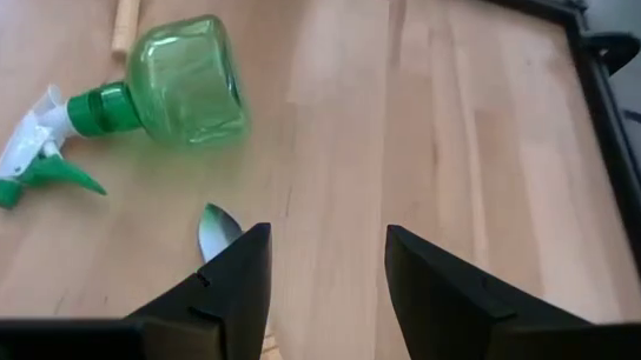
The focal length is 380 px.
(1) Compute the depth of the spot at pixel (460, 124) in camera coordinates. Answer in m.
Solution: 0.383
(2) What is the Euclidean distance between the spot at pixel (365, 182) and the spot at pixel (192, 121), in m?
Solution: 0.147
(3) How much farther than the spot at pixel (365, 182) is the spot at pixel (323, 59) from the camera, in m?
Solution: 0.053
(4) How far back is the spot at pixel (440, 65) relative to the spot at pixel (264, 81), as seen by the camera, in m?
Solution: 0.077
(5) Looking at this photo, what's the depth of the spot at pixel (249, 164), in m?
Solution: 0.297
(6) Find the distance between the spot at pixel (192, 121) and the camera. Answer in m.
Solution: 0.253
(7) Next, the distance between the spot at pixel (249, 164) and the spot at pixel (460, 124). Answer in m.
Solution: 0.215
